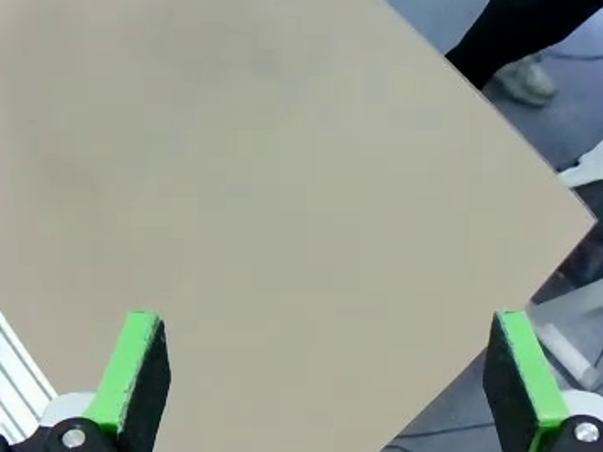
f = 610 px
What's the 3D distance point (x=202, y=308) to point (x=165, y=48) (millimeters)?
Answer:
318 millimetres
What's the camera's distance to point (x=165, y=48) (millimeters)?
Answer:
710 millimetres
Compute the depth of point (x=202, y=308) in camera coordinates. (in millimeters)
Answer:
629 millimetres
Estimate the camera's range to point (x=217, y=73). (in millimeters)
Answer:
707 millimetres
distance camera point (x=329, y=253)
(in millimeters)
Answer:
660 millimetres
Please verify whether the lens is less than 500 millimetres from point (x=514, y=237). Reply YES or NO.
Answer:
NO
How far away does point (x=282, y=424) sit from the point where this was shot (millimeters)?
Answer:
602 millimetres
